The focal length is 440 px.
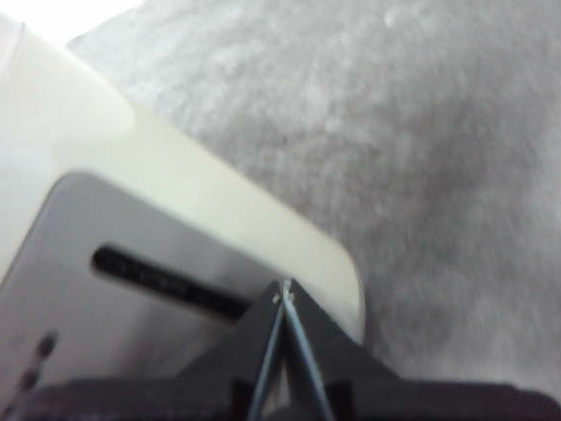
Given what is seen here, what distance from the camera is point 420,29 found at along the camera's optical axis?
25.9 centimetres

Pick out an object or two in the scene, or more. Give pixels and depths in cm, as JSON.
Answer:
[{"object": "grey end panel", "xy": [83, 269], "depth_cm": 10.4}]

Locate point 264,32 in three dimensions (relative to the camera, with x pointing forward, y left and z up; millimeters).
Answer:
(383, 14, 155)

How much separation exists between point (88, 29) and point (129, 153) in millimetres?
857

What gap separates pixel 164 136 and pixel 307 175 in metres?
0.15

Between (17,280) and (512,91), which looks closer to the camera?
(17,280)

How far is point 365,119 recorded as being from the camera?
0.852 feet

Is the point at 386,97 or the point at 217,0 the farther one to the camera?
the point at 217,0

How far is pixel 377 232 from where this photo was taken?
220 mm

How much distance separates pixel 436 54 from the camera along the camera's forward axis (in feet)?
0.80

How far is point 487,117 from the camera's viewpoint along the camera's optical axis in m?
0.21

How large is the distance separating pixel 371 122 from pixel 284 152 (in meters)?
0.07

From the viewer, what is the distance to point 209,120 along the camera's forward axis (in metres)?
0.38

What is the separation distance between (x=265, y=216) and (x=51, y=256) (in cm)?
7.3

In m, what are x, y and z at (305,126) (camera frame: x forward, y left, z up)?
(0.294, -0.017, 0.056)

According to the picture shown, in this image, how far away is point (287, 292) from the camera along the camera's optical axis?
12.1 centimetres

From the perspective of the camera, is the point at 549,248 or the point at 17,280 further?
the point at 549,248

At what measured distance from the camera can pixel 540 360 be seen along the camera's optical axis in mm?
156
